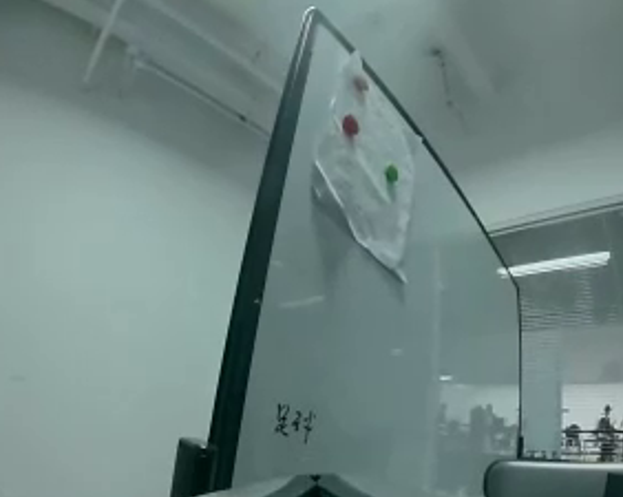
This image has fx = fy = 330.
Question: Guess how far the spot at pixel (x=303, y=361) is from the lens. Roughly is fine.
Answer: about 29 centimeters

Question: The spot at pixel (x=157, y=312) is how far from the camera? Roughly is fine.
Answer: about 202 centimeters

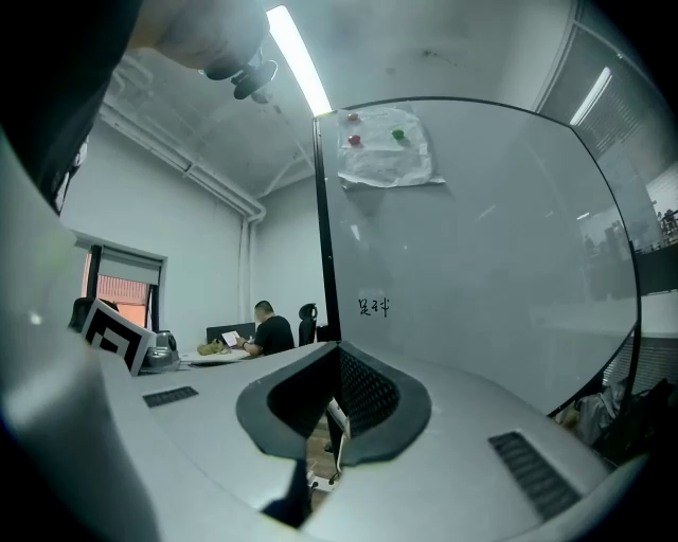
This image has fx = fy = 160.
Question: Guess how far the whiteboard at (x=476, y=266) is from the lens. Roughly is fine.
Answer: about 22 centimeters

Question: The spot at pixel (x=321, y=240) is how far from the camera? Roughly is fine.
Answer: about 29 centimeters

